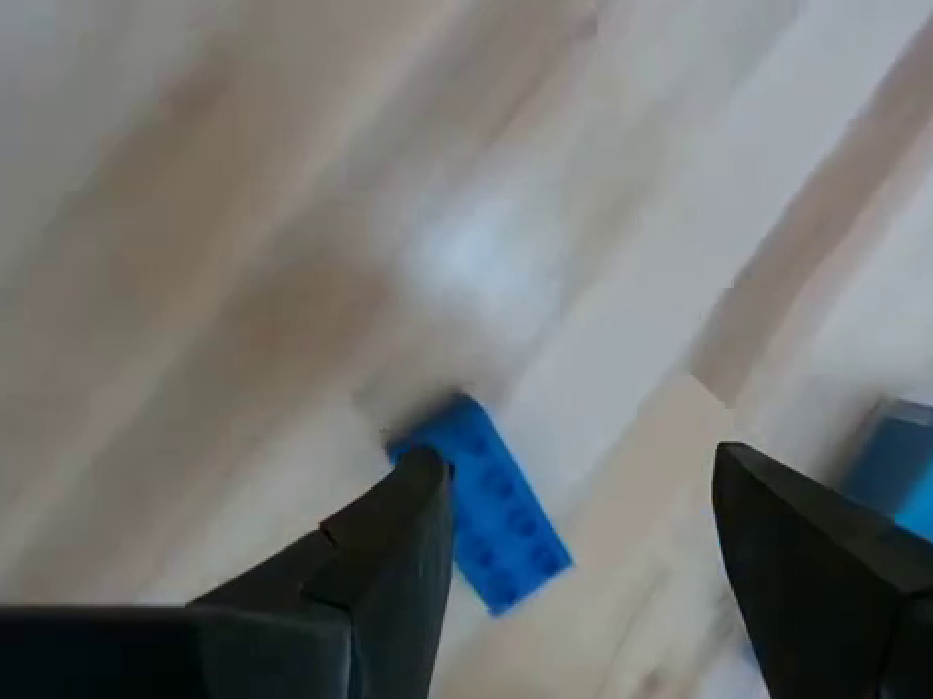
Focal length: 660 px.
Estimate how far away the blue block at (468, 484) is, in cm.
21.2
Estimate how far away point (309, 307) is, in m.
0.192
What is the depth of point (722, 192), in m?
0.230
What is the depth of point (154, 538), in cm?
18.9
